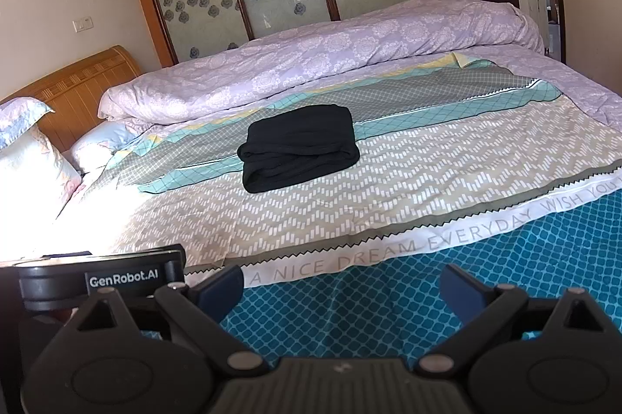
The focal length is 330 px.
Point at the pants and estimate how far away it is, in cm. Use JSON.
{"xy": [300, 147], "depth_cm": 54.5}
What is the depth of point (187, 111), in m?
1.15
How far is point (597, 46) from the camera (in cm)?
133.2
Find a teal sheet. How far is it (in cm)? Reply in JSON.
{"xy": [543, 260], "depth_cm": 29.4}
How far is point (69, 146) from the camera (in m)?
1.09
